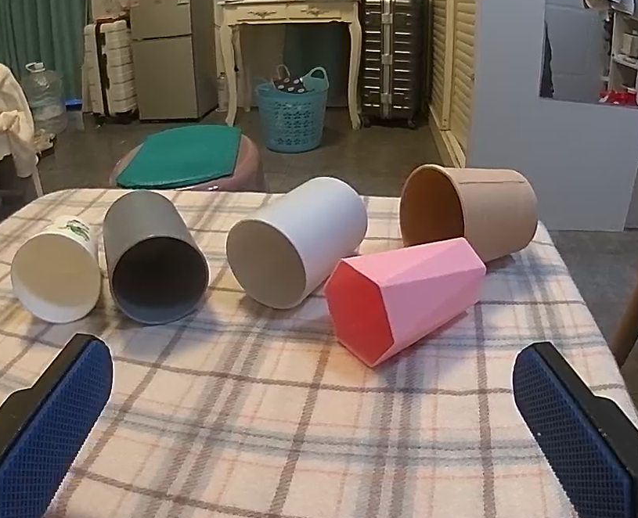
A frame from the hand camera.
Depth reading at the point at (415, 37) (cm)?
225.2 centimetres
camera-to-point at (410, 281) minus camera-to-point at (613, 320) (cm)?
-80.7 centimetres
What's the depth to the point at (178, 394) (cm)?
27.4 centimetres
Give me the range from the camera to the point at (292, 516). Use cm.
20.5 centimetres
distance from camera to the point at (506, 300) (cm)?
34.5 centimetres
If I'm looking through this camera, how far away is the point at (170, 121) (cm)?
273.8 centimetres
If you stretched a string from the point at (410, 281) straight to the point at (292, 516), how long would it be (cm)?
14.6 centimetres
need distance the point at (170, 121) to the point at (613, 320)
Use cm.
255.1 centimetres
